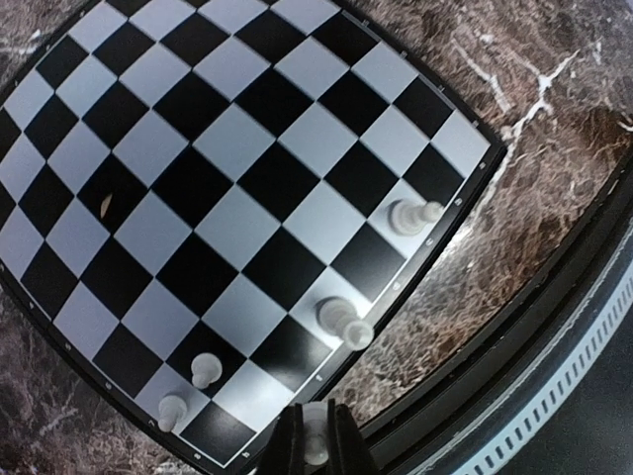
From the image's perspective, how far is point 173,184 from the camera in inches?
6.38

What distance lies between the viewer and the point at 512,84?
0.715 ft

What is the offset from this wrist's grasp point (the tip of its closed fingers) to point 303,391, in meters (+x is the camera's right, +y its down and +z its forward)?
(-0.005, 0.027, 0.075)

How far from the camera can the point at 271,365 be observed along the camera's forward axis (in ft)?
0.544

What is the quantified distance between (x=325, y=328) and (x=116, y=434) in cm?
15.1

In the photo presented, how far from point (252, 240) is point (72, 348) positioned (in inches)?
4.73

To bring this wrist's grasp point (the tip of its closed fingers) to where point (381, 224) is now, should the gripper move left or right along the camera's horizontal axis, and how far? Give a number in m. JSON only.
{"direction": "right", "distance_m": 0.036}

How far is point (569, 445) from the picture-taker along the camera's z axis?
0.215m

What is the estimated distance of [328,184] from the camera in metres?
0.174

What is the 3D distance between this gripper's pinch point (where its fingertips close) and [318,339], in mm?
78

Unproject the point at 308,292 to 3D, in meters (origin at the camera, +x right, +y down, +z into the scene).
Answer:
(0.000, 0.027, 0.170)

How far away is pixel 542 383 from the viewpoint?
0.686 feet

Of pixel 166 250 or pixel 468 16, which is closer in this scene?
pixel 166 250

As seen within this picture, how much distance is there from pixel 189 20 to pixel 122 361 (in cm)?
19.8

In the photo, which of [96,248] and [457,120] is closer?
[96,248]

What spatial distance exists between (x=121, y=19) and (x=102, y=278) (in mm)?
158

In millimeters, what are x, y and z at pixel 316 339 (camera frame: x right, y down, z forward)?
(4, 52, 170)

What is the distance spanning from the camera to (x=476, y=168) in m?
0.189

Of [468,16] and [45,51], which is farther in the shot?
[468,16]

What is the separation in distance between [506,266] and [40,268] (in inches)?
11.58

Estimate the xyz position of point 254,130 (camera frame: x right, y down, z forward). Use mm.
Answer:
(-28, -56, 169)

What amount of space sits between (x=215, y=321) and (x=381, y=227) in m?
0.099

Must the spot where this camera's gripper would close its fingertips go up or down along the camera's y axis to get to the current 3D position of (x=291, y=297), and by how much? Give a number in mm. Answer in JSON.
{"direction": "up", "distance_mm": 25}

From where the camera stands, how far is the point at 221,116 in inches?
6.57

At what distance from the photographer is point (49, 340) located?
0.147 metres
